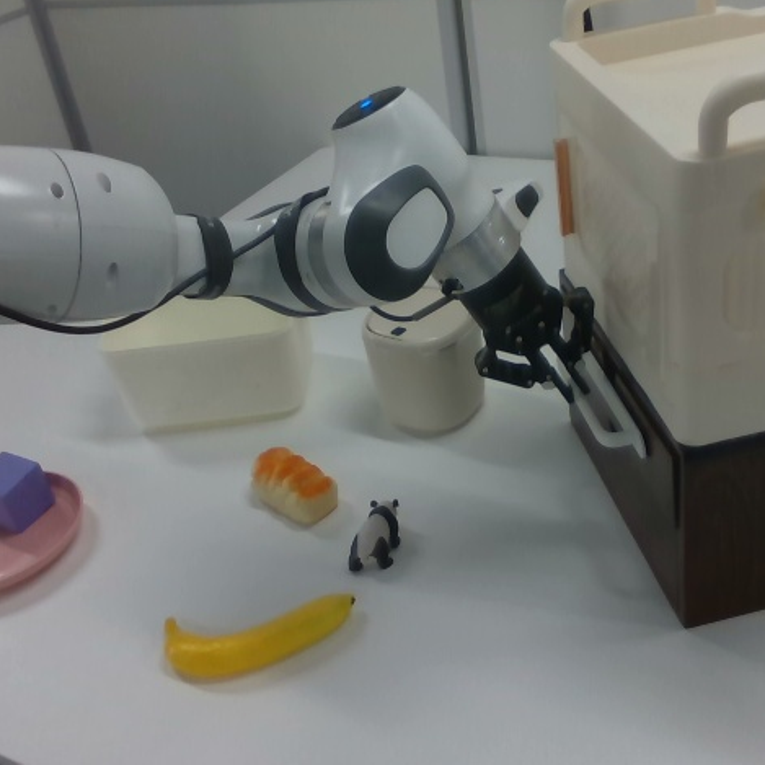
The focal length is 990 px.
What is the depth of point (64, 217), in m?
0.58
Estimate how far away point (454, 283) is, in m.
0.86
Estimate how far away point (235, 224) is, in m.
0.81
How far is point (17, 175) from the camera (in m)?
0.57
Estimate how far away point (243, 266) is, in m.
0.81
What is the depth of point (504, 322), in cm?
89.0
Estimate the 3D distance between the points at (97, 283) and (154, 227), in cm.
5.0
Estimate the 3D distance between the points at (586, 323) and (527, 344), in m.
0.06
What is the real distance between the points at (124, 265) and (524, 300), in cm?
38.7
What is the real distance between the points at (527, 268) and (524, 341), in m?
0.07
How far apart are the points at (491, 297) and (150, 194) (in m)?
0.34
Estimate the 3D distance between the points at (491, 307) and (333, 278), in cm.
17.0
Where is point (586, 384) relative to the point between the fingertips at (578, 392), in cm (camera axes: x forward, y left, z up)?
-1.3, -0.6, 0.8
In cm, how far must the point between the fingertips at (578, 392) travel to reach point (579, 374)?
2.7
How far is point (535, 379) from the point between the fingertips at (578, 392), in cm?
5.3
